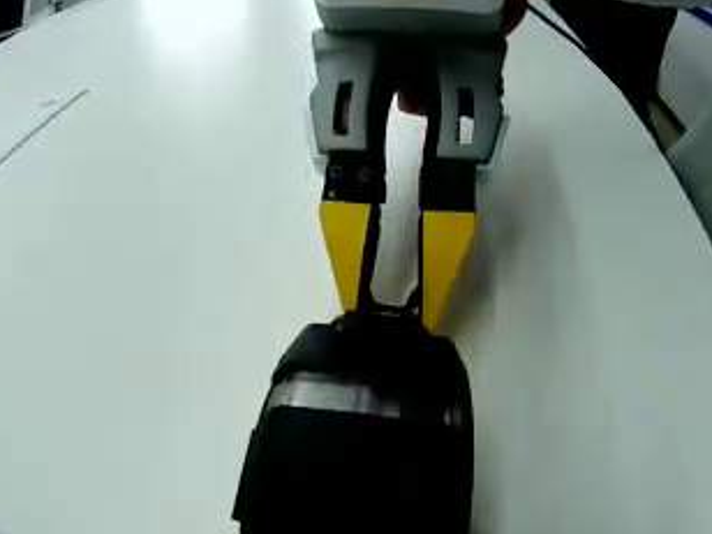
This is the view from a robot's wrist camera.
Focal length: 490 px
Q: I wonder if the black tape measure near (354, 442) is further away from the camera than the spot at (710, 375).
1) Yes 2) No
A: 2
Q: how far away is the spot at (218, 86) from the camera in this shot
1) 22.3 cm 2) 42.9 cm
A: 2
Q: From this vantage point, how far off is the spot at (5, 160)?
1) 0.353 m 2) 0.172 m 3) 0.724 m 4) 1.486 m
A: 1
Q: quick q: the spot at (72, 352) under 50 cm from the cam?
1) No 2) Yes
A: 2
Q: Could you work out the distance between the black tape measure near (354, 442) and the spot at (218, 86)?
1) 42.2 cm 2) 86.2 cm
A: 1
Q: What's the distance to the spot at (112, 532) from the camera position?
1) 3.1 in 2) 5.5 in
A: 2
